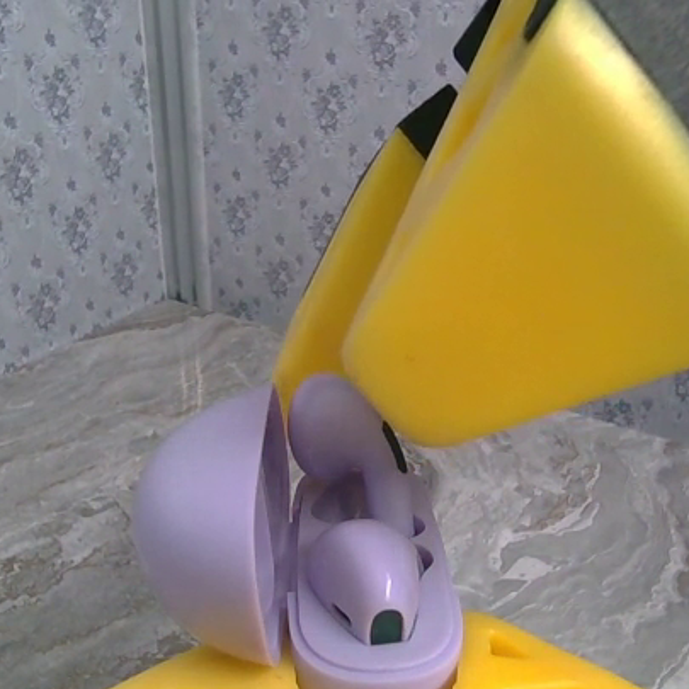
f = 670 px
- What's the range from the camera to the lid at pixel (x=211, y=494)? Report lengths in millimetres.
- 69 mm
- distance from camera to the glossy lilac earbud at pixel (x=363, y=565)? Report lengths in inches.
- 3 in
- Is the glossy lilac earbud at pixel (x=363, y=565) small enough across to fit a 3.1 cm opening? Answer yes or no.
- yes
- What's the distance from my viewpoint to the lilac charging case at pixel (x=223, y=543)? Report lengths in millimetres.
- 67 mm
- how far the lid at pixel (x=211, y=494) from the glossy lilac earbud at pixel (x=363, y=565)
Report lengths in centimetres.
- 2 cm
